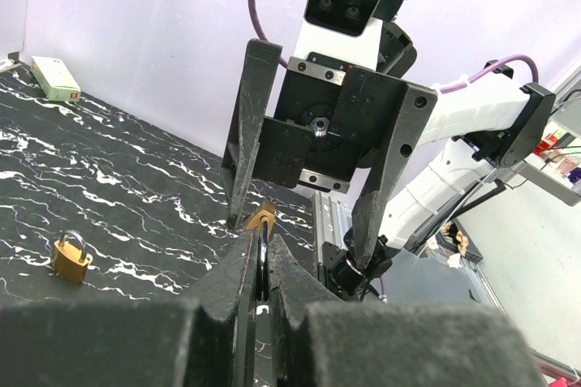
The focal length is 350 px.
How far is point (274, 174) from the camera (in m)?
0.272
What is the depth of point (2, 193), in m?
0.482
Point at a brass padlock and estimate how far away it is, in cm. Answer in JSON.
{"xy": [70, 261], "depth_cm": 41.7}
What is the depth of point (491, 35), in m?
0.678
